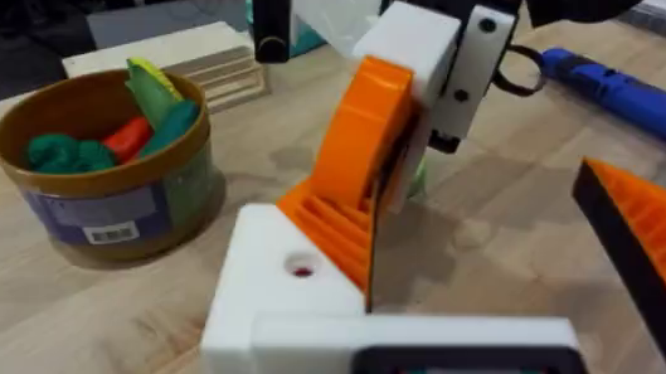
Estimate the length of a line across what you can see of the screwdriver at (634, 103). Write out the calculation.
True size ≈ 4.5 cm
Opposite edges: (626, 120), (644, 83)
Size in the image = √((644 − 626)² + (120 − 83)²) = 41 px
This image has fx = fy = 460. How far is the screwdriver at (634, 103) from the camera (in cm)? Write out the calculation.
Distance from the camera = focal length × true size ÷ size in the image = 460 × 4.5 ÷ 41 = 50.5 cm
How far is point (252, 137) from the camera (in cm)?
47.5
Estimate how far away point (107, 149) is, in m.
0.338
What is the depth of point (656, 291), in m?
0.116
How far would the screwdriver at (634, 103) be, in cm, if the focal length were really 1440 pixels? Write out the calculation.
Distance from the camera = focal length × true size ÷ size in the image = 1440 × 4.5 ÷ 41 = 158.0 cm
